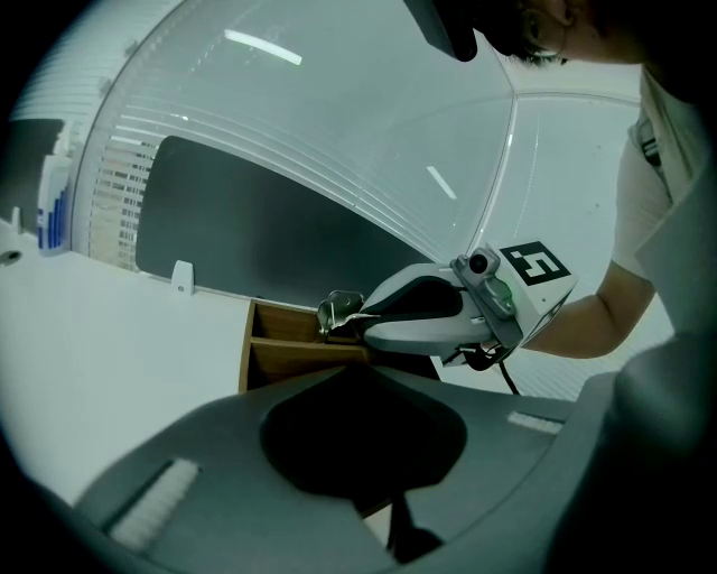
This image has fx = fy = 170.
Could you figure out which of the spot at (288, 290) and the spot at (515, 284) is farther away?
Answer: spot at (288, 290)
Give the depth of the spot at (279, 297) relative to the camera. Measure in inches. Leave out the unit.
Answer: 14.2
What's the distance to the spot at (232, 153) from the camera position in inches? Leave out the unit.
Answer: 8.5
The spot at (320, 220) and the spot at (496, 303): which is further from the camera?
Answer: spot at (320, 220)
